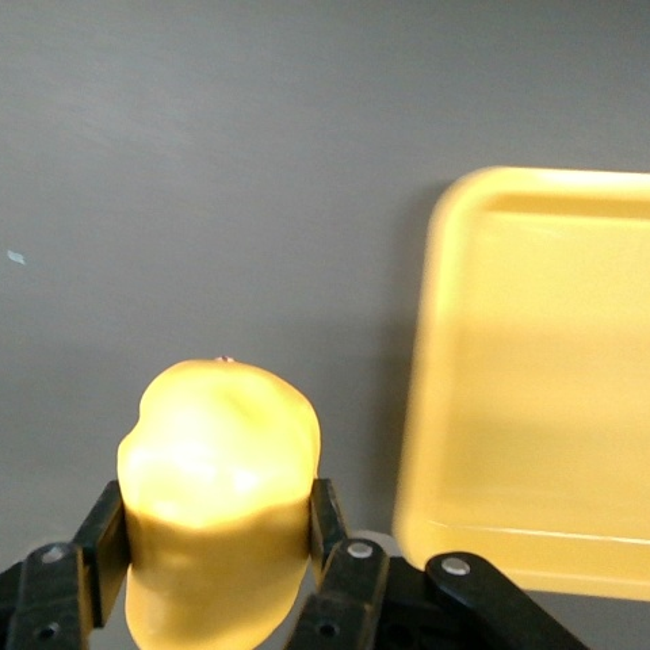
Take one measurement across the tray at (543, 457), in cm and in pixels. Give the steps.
Real size ≈ 25.5 cm
Opposite edges: (537, 588), (556, 171)
Size in pixels = √((556 − 537)² + (588 − 171)²) = 417 px
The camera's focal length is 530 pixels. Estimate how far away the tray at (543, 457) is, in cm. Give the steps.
Depth = focal length × real size ÷ size in pixels = 530 × 25.5 ÷ 417 = 32.4 cm
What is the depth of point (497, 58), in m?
0.298
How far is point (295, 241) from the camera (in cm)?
32.7
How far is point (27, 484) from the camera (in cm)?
37.6
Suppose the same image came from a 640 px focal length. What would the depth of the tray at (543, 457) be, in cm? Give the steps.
Depth = focal length × real size ÷ size in pixels = 640 × 25.5 ÷ 417 = 39.1 cm
